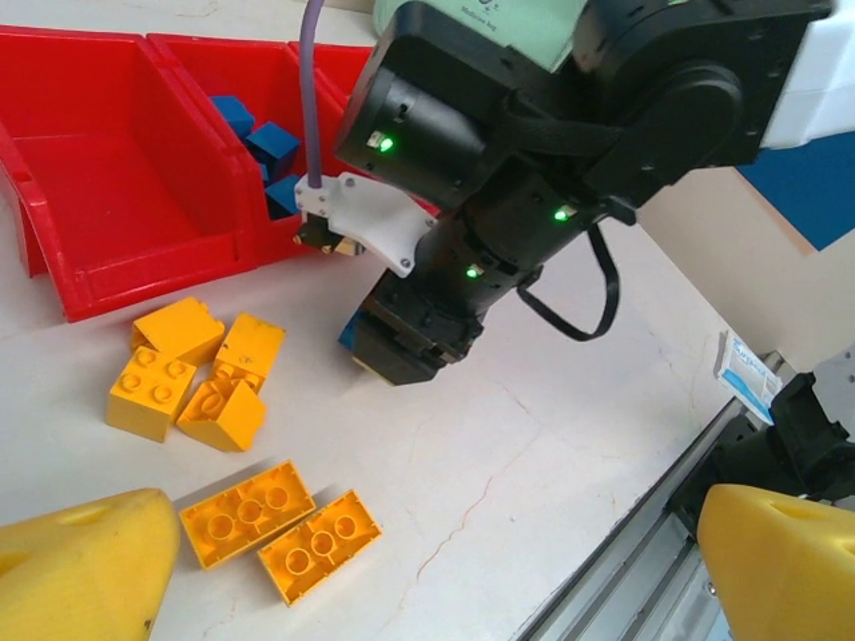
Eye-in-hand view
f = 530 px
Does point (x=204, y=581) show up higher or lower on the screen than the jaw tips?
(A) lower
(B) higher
(A)

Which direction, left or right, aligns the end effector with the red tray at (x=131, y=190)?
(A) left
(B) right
(A)

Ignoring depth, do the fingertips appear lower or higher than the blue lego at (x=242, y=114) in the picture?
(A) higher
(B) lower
(B)

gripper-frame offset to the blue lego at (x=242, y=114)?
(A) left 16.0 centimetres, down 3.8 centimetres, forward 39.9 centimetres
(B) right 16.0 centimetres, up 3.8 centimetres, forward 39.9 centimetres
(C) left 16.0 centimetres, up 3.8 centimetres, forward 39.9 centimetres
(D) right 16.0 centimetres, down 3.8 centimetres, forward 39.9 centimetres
(C)

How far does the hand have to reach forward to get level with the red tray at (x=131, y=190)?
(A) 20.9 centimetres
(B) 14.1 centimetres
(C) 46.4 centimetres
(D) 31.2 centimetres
(D)

